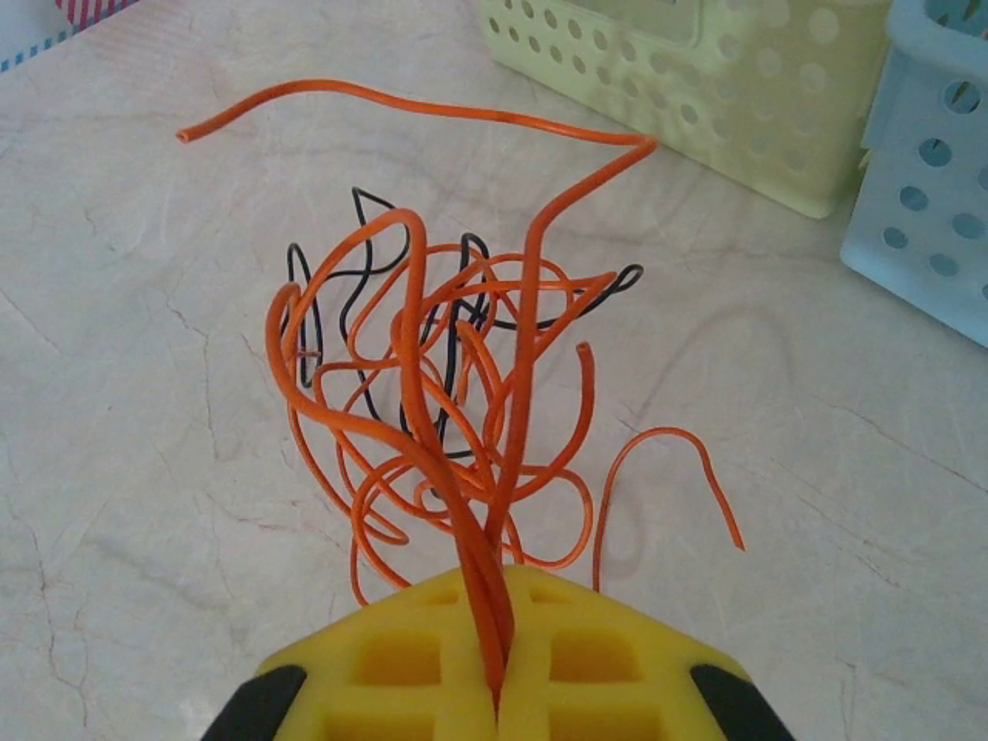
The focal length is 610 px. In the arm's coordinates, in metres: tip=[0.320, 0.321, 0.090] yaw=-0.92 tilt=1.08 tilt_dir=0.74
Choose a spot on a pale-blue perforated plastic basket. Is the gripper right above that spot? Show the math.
Pale-blue perforated plastic basket: at (940, 232)
Spot straight below the gripper: (547, 677)
Offset right in the image ≈ 0.115 m
Offset up in the image ≈ 0.096 m
Image right, in the arm's axes = (cos(yaw), sin(yaw)) = (cos(-0.92), sin(-0.92)) = (0.606, -0.796)
Image up, in the arm's axes = (-sin(yaw), cos(yaw)) = (0.796, 0.606)
Move = offset right × image right + offset up × image up = 0.115 × (0.606, -0.796) + 0.096 × (0.796, 0.606) = (0.146, -0.033) m
New position = tip + move = (0.320, 0.321) + (0.146, -0.033) = (0.466, 0.288) m
Length of the move = √(0.146² + (-0.033)²) = 0.150 m
Lined up (within 0.02 m)? 0.150 ≥ 0.02, so no
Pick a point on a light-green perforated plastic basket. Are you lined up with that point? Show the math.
Light-green perforated plastic basket: at (695, 79)
Spot straight below the gripper: (547, 677)
Offset right in the image ≈ 0.067 m
Offset up in the image ≈ 0.176 m
Image right, in the arm's axes = (cos(yaw), sin(yaw)) = (cos(-0.92), sin(-0.92)) = (0.606, -0.796)
Image up, in the arm's axes = (-sin(yaw), cos(yaw)) = (0.796, 0.606)
Move = offset right × image right + offset up × image up = 0.067 × (0.606, -0.796) + 0.176 × (0.796, 0.606) = (0.181, 0.053) m
New position = tip + move = (0.320, 0.321) + (0.181, 0.053) = (0.501, 0.374) m
Length of the move = √(0.181² + 0.053²) = 0.189 m
Lined up (within 0.02 m)? 0.189 ≥ 0.02, so no
